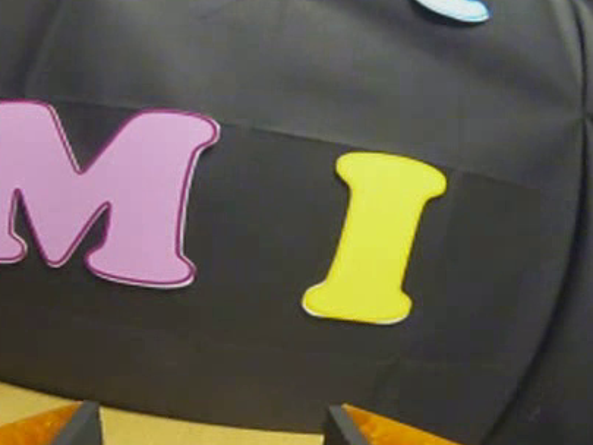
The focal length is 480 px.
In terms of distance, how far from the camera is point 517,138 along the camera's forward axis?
2.659ft

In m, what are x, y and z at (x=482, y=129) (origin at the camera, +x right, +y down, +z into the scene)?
(0.348, -0.192, 0.796)

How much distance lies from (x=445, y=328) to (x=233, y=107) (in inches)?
21.54

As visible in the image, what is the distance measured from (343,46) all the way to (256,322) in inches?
21.59

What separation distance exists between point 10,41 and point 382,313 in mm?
833

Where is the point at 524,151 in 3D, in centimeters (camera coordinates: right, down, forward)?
(44.5, -15.4, 81.1)

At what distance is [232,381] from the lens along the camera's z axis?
2.286 feet

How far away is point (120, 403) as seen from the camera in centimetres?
67.6

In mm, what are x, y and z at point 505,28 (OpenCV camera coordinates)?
(463, -461, 840)

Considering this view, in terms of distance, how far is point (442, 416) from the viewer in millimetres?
750

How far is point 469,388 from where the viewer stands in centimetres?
76.1

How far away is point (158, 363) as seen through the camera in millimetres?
678

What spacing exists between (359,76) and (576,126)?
50.4 centimetres

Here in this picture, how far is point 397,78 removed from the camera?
77.2cm

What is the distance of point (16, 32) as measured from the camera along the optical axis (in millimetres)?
650

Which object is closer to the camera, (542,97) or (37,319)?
(37,319)

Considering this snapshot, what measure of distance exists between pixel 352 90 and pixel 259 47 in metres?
0.17

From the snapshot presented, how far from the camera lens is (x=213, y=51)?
2.345 ft

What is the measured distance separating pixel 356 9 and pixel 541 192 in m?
0.52
